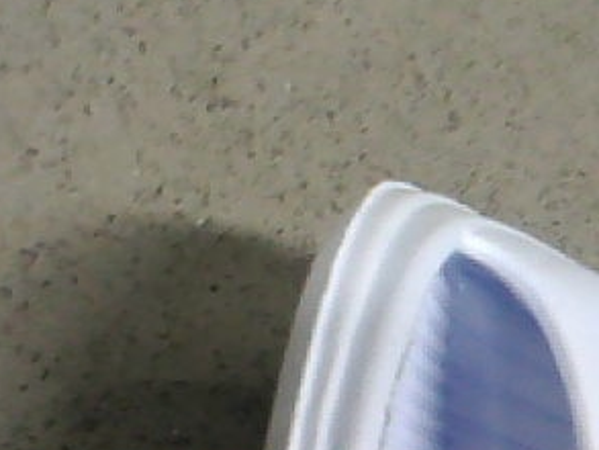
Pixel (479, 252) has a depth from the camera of 143 millimeters.
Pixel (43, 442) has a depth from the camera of 182 millimeters.
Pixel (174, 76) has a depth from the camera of 240 millimeters.
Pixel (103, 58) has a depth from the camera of 228 millimeters.
